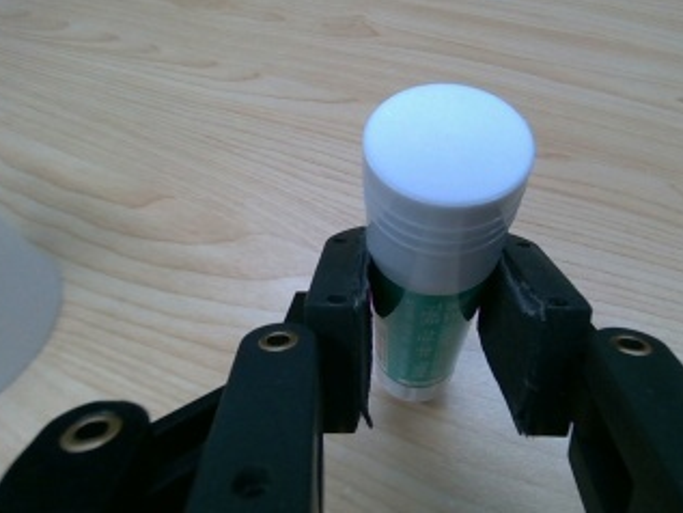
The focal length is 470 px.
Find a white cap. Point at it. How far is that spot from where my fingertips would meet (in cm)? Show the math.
Where the fingertips would meet: pixel (426, 281), depth ≈ 11.2 cm
White cap: pixel (449, 139), depth ≈ 7.4 cm
Forward = object depth - fingertip depth = 7.4 - 11.2 = -3.8 cm
Right of the fingertips ≈ 0.1 cm
Down from the fingertips ≈ -2.5 cm
Total distance = sqrt(forward^2 + right^2 + down^2) = sqrt((-3.8)^2 + 0.1^2 + (-2.5)^2) = 4.5 cm
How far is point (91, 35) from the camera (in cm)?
31.4
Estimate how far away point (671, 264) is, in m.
0.18
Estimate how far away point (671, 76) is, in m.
0.24
